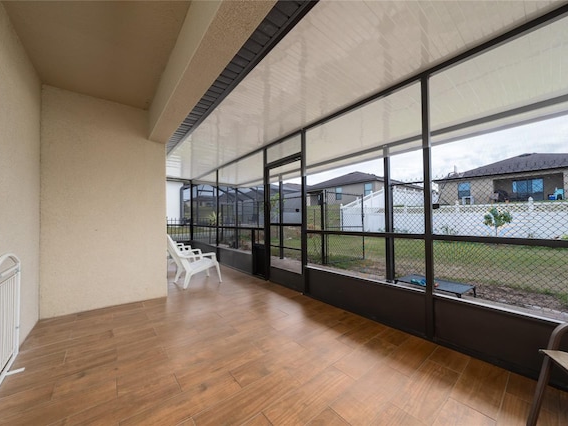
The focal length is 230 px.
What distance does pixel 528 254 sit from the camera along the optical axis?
211cm

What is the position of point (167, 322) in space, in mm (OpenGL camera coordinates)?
(-1341, -1256, -2589)

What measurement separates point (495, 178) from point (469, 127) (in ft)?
4.49

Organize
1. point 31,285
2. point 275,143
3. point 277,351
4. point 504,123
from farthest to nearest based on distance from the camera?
point 275,143 → point 504,123 → point 31,285 → point 277,351

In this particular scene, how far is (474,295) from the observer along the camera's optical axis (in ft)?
9.26

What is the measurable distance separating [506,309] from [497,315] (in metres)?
0.08

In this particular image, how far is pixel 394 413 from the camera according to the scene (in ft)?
4.56

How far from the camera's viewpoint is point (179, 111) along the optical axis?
8.22 feet

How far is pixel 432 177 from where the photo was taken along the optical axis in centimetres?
229

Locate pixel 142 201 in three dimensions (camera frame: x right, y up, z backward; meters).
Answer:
(-2.10, 0.17, -3.33)

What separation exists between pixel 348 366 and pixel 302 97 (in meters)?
2.85

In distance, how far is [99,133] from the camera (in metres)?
3.04

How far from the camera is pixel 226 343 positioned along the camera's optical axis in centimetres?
215

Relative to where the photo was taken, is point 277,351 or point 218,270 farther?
point 218,270

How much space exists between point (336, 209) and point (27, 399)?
359 centimetres

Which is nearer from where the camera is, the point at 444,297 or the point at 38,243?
the point at 444,297

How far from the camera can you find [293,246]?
13.1 ft

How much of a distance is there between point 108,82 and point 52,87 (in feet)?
2.47

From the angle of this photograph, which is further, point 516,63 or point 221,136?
point 221,136

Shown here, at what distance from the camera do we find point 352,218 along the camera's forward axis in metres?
3.64

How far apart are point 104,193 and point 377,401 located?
12.3 ft

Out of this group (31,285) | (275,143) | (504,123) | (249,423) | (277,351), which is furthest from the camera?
(275,143)

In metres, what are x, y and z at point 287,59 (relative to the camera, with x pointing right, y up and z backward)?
(0.03, 1.44, -2.12)
